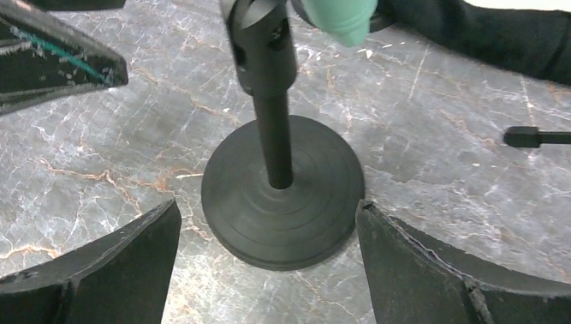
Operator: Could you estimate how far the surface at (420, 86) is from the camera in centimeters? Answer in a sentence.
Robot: The distance from the camera to the surface at (420, 86) is 30 cm.
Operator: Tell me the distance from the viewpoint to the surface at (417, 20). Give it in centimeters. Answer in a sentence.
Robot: The picture puts the surface at (417, 20) at a depth of 29 cm.
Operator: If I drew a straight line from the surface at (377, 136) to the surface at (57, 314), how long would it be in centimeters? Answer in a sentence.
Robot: Measured point to point, the surface at (377, 136) and the surface at (57, 314) are 25 cm apart.
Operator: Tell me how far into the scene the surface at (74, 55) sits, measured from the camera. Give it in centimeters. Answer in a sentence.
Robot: As far as I can tell, the surface at (74, 55) is 14 cm from the camera.
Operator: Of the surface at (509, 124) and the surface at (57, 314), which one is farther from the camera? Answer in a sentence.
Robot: Of the surface at (57, 314) and the surface at (509, 124), the one farther from the camera is the surface at (509, 124).
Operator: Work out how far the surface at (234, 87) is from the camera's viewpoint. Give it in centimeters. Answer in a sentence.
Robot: The surface at (234, 87) lies at roughly 31 cm from the camera.
